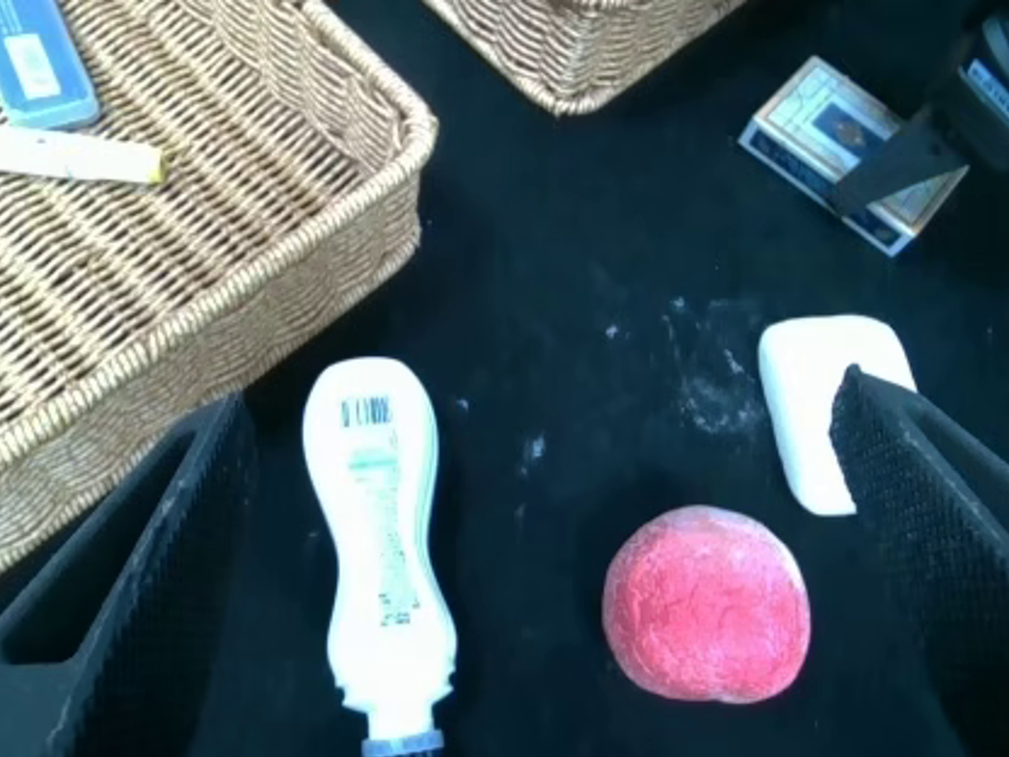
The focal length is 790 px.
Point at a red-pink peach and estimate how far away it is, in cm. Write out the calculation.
Location: (707, 602)
Edges: (602, 604), (808, 604)
Apparent size = 808 - 602 = 206 px
Physical size ~ 6.7 cm
Depth = focal length * physical size / apparent size = 790 * 6.7 / 206 = 25.7 cm
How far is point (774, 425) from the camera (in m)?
0.334
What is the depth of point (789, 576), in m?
0.250
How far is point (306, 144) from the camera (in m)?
0.353
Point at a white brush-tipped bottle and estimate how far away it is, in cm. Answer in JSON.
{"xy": [379, 571], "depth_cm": 26.0}
